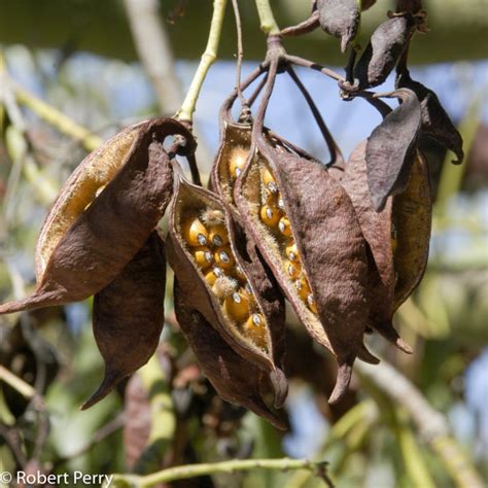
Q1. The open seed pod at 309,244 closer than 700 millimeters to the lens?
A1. yes

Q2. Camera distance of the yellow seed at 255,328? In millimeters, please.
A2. 468 millimeters

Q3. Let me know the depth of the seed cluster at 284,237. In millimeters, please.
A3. 468 millimeters

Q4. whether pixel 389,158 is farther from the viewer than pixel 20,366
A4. no

